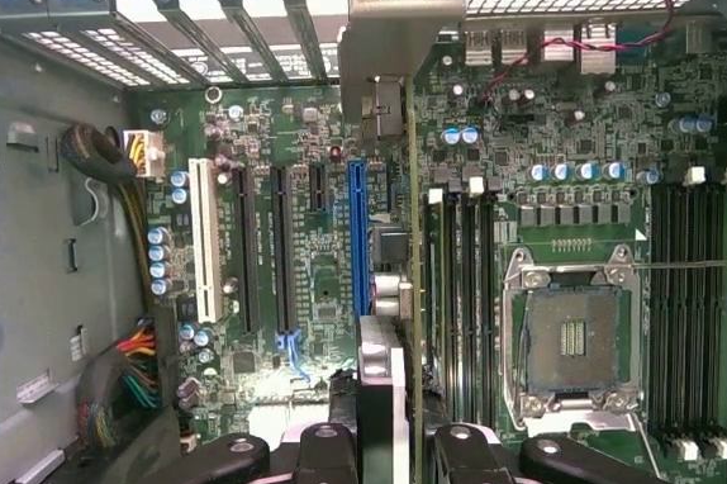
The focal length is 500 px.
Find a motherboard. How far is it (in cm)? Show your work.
Pixel: (570, 288)
Opposite edges: (153, 283), (723, 267)
Apparent size = √((723 - 153)² + (283 - 267)²) = 570 px
Actual size ≈ 30.9 cm
Distance = focal length × actual size / apparent size = 500 × 30.9 / 570 = 27.1 cm
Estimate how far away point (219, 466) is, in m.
0.09
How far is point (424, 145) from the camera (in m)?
0.27
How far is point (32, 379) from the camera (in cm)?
18.6
